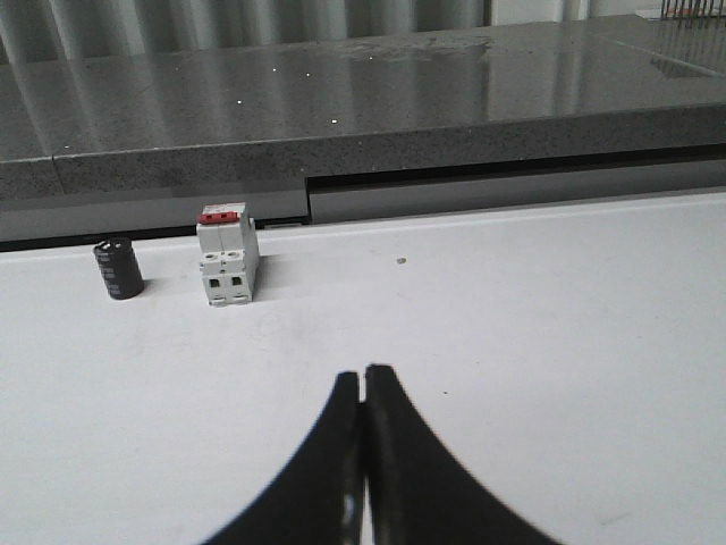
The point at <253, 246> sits 0.494 m from the camera.
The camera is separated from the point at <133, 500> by 0.303 m.
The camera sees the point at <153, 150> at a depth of 0.523 m.
